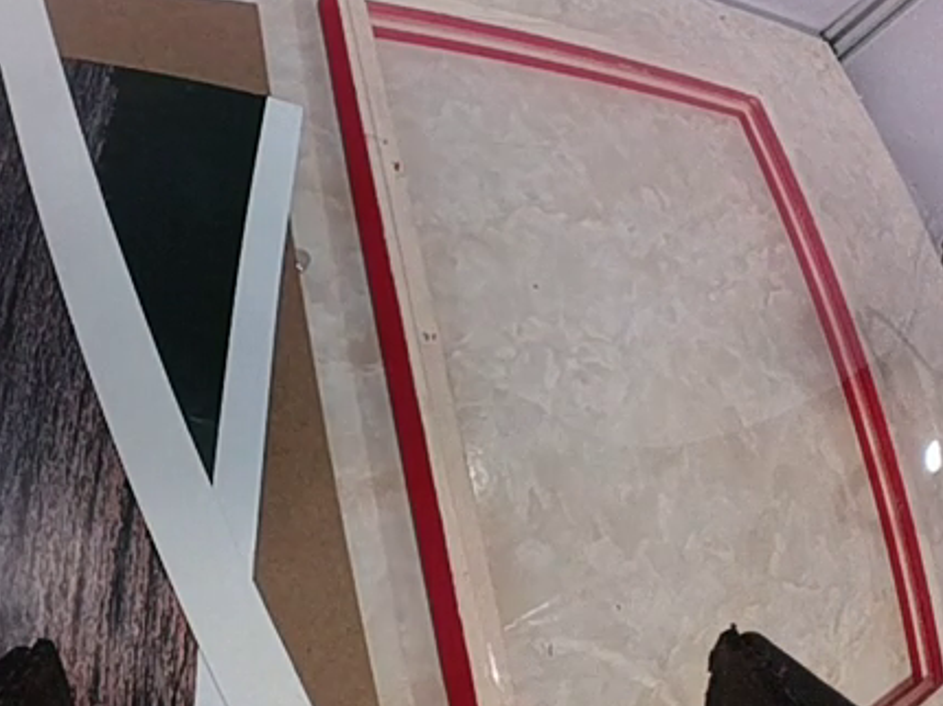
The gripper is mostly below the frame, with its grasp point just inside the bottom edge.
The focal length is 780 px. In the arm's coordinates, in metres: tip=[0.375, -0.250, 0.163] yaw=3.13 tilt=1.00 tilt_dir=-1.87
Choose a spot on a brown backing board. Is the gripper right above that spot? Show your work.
Brown backing board: at (185, 36)
Spot straight below the gripper: (185, 687)
Error right in the image ≈ -0.027 m
Error up in the image ≈ 0.260 m
Image right, in the arm's axes = (cos(yaw), sin(yaw)) = (cos(3.13), sin(3.13)) = (-1.000, 0.012)
Image up, in the arm's axes = (-sin(yaw), cos(yaw)) = (-0.012, -1.000)
Move = error right × image right + error up × image up = -0.027 × (-1.000, 0.012) + 0.260 × (-0.012, -1.000) = (0.024, -0.260) m
Goal = tip + move = (0.375, -0.250) + (0.024, -0.260) = (0.399, -0.510) m
Distance to move = √(0.024² + (-0.260)²) = 0.261 m
Lined up (within 0.02 m)? 0.261 ≥ 0.02, so no
